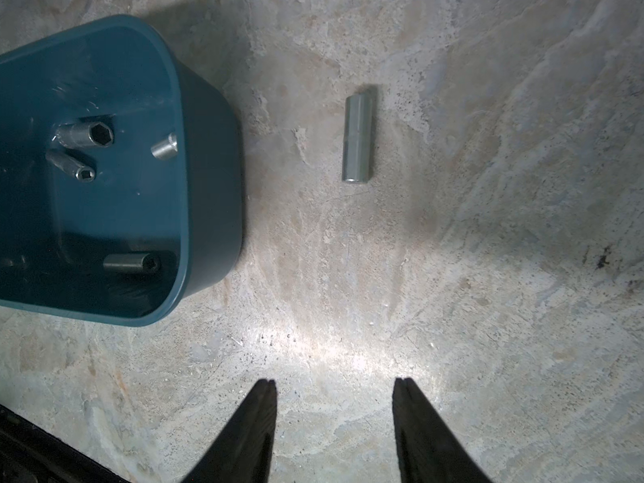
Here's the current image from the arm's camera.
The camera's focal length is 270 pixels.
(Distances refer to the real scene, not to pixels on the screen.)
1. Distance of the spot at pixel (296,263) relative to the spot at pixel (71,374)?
293 millimeters
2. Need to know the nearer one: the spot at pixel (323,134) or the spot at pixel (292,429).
the spot at pixel (323,134)
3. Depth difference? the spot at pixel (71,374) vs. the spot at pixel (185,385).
53 millimeters
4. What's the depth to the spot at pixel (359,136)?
157 millimeters
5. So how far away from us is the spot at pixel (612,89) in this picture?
127 millimeters
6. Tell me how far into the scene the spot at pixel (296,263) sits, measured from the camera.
193 millimeters
